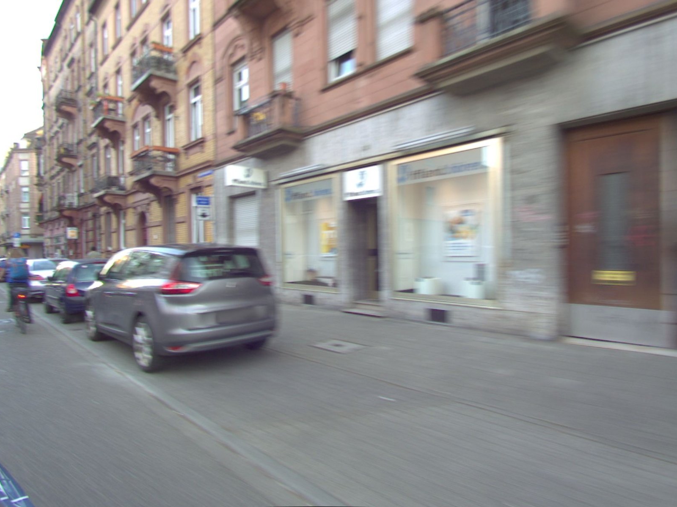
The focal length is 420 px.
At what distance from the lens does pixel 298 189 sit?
11.0 m

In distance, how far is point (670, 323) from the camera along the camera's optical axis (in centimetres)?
549

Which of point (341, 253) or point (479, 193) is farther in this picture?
point (341, 253)

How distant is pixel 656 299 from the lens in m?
5.61

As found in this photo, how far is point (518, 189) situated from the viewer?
646 centimetres

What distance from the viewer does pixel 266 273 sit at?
226 inches

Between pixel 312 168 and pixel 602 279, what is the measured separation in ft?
19.7

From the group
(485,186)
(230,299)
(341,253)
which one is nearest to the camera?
(230,299)

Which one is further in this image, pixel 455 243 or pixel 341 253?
pixel 341 253

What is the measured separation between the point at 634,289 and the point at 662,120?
2.13 metres

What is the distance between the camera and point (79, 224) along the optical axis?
2780 cm

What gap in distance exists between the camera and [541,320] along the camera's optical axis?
6.23m

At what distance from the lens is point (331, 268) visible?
415 inches

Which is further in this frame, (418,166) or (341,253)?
(341,253)

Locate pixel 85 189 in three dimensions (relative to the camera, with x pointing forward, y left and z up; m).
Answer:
(26.58, 16.35, 4.03)

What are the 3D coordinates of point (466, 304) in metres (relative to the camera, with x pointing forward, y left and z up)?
(7.08, -2.10, -0.82)

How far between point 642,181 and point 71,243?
33051mm

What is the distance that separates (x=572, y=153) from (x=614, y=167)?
1.82 feet

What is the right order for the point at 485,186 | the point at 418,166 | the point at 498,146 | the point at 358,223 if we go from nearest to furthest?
the point at 498,146 < the point at 485,186 < the point at 418,166 < the point at 358,223

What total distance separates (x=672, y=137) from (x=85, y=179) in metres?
29.7

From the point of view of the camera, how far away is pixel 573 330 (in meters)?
6.26

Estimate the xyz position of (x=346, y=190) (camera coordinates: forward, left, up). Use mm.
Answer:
(9041, -165, 1304)

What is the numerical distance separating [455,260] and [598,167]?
2.80 m
